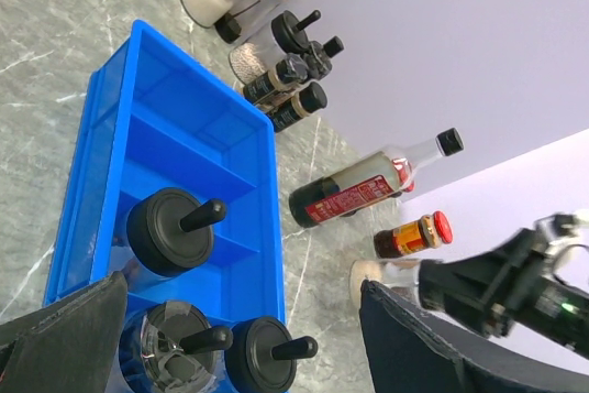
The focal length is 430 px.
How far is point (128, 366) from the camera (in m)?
0.26
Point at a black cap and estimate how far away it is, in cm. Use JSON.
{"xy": [449, 140], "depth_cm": 53.7}
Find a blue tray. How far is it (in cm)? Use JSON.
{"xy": [166, 118], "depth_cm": 50.4}
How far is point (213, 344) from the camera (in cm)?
25.5
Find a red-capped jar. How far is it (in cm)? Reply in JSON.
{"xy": [430, 232], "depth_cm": 78.6}
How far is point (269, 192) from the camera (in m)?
0.48
